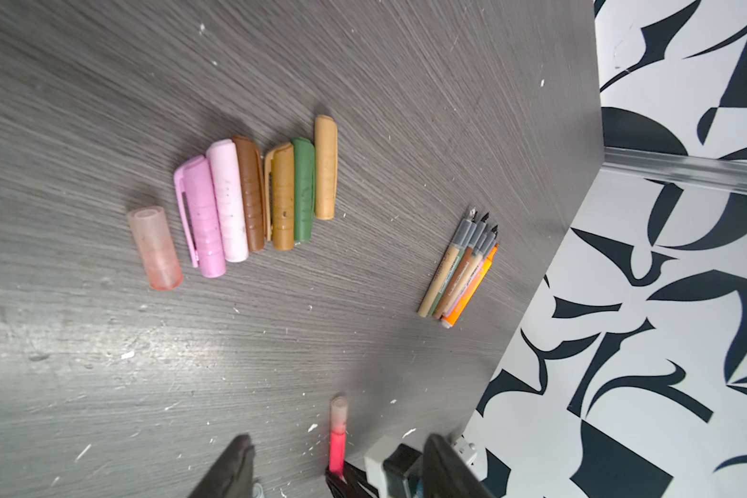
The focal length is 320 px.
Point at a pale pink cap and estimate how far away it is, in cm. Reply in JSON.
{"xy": [148, 221], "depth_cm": 14.3}
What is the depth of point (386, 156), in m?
0.244
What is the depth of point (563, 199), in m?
0.560
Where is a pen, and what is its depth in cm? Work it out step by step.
Pixel: (465, 227)
Opposite edges: (422, 316), (474, 209)
Size in the image = √((474 - 422)² + (316 - 209)²) = 119 px
Actual size ≈ 12.5 cm
Depth = focal length × actual size / size in the image = 320 × 12.5 / 119 = 33.6 cm
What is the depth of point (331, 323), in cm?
27.4
